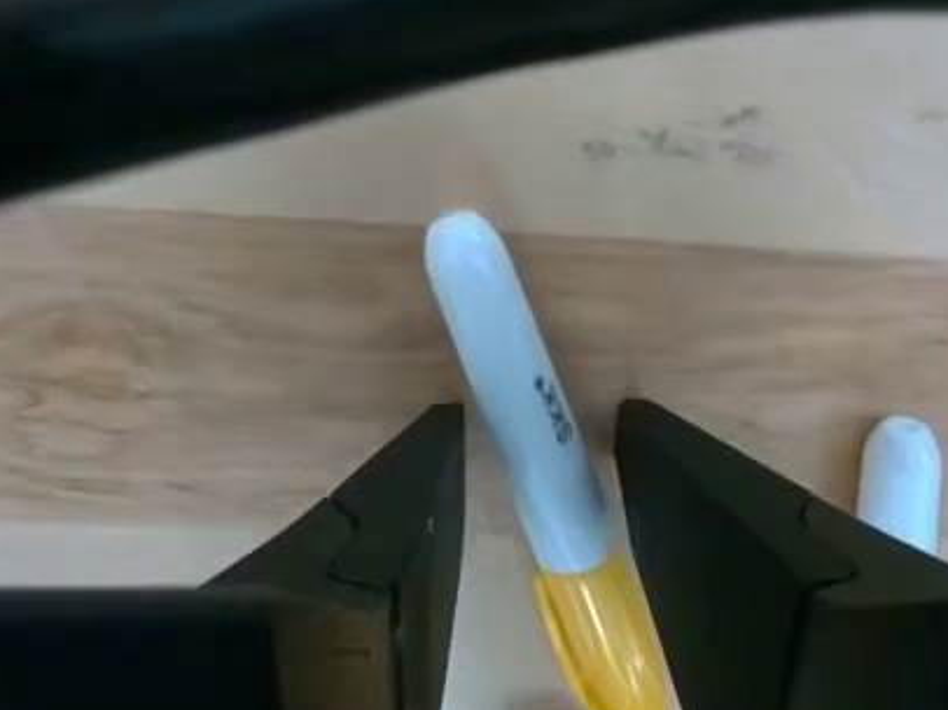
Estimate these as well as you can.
1. Straight-line distance, gripper fingertips to the yellow-capped marker seen at (594, 606)? In inches, please. Format: JSON
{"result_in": 1}
